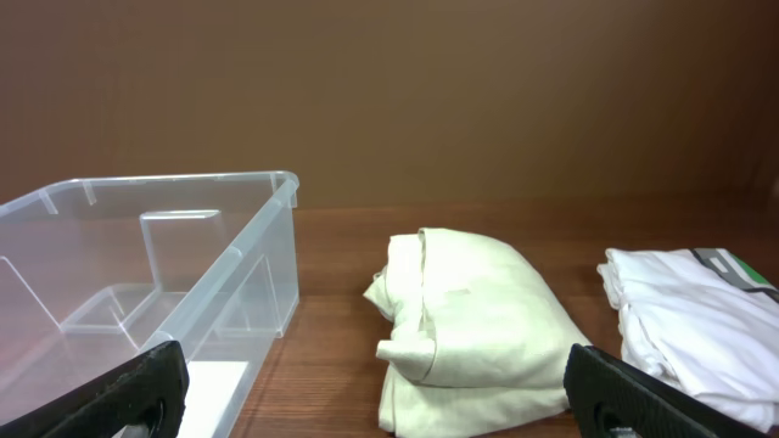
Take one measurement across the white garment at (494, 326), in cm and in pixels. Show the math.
Real size ≈ 13.2 cm
Opposite edges: (391, 338), (569, 319)
Size in pixels = √((569 - 391)² + (338 - 319)²) = 179 px
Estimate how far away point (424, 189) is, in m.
0.62
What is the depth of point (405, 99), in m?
0.56
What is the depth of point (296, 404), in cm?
30.3
